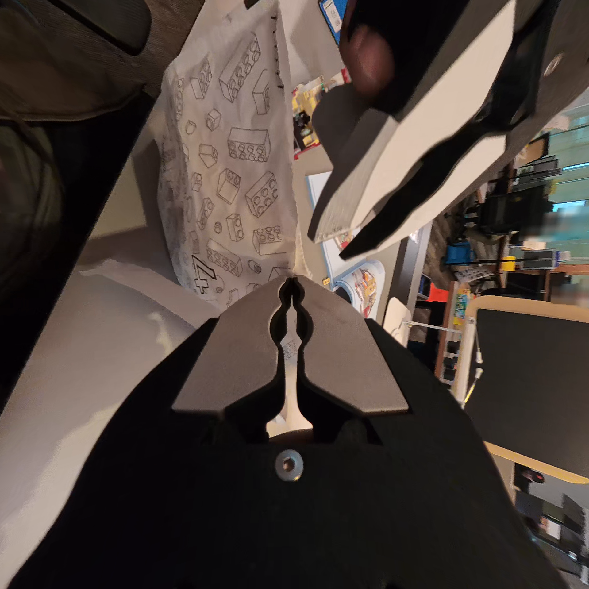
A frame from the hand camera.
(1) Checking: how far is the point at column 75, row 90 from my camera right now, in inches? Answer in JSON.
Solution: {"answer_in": 12.0}
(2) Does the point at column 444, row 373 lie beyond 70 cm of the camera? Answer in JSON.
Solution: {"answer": true}
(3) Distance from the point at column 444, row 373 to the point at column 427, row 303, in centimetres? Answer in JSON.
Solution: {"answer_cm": 61.0}
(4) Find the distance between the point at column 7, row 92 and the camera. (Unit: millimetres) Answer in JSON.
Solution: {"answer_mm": 239}
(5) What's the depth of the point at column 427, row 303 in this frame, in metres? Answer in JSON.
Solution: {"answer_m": 2.030}
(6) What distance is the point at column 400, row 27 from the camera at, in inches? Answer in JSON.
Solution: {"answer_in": 3.2}
